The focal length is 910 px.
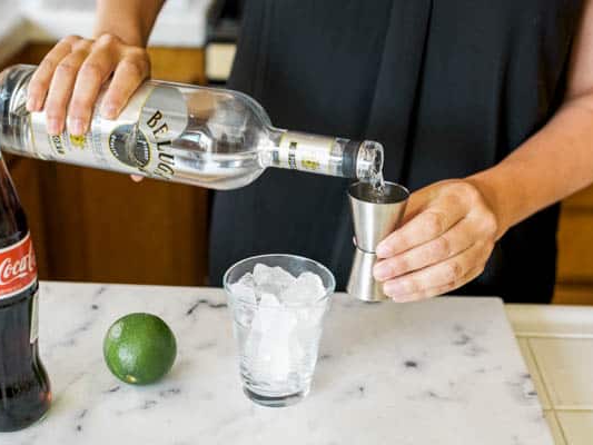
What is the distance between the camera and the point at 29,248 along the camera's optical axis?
29.8 inches

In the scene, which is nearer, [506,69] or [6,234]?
[6,234]

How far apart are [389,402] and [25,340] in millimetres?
332

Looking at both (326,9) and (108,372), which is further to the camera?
(326,9)

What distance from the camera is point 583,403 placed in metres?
0.89

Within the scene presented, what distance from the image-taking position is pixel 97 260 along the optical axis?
215 cm

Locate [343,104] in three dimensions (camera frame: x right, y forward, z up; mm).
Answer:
(61, 1191, 155)

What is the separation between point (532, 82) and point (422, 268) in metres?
0.41

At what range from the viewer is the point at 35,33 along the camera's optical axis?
74.2 inches

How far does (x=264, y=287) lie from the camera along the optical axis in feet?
2.80

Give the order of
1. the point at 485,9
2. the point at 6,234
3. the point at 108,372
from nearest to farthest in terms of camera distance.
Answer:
the point at 6,234
the point at 108,372
the point at 485,9

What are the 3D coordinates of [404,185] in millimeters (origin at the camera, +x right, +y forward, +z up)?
(144, 1207, 50)

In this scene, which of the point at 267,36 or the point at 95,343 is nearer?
the point at 95,343

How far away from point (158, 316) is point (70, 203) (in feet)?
3.84

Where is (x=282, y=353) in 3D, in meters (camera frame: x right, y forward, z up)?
(-0.01, 0.82, -0.12)

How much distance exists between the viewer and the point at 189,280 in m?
2.17

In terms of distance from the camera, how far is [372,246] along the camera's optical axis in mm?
835

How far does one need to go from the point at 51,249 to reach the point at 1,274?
4.67 feet

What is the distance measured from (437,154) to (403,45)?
0.52 ft

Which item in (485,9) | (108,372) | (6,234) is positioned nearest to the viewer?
(6,234)

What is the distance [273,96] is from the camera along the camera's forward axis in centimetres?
121

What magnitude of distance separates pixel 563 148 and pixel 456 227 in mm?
284

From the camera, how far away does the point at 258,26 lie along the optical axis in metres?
1.20
